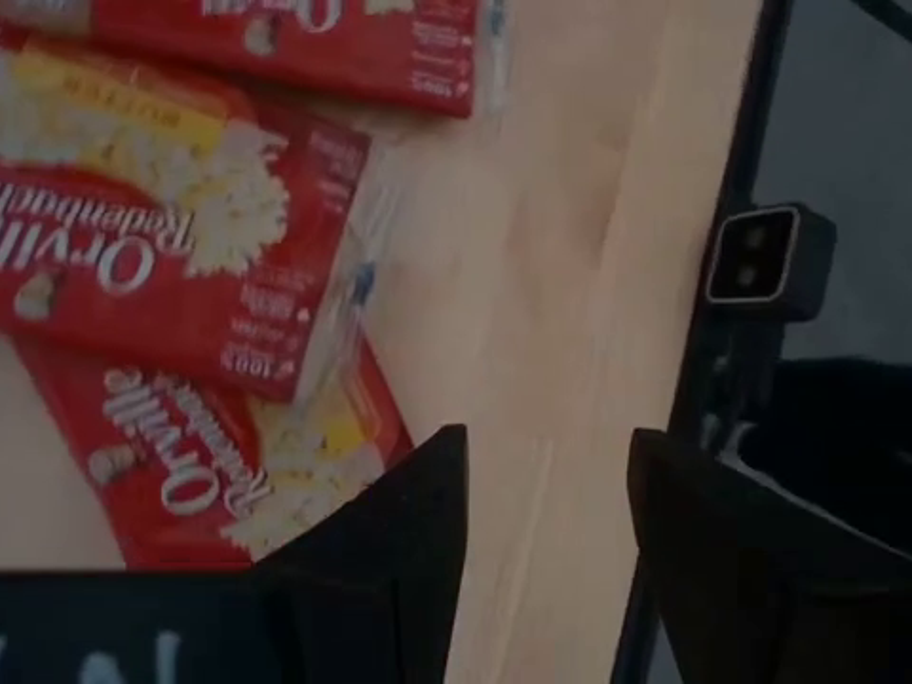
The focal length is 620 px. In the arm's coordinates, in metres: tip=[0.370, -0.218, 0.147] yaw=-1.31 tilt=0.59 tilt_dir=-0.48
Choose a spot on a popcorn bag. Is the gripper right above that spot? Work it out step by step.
Popcorn bag: pixel (120, 200)
Spot straight below the gripper: (377, 423)
Gap right in the image: about -0.086 m
Gap up in the image: about 0.073 m
Image right, in the arm's axes = (cos(yaw), sin(yaw)) = (cos(-1.31), sin(-1.31)) = (0.258, -0.966)
Image up, in the arm's axes = (-sin(yaw), cos(yaw)) = (0.966, 0.258)
Move = gap right * image right + gap up * image up = -0.086 * (0.258, -0.966) + 0.073 * (0.966, 0.258) = (0.048, 0.102) m
New position = tip + move = (0.370, -0.218) + (0.048, 0.102) = (0.418, -0.116) m
Length of the move = sqrt(0.048^2 + 0.102^2) = 0.113 m
Lined up (within 0.02 m)? 0.113 >= 0.02, so no
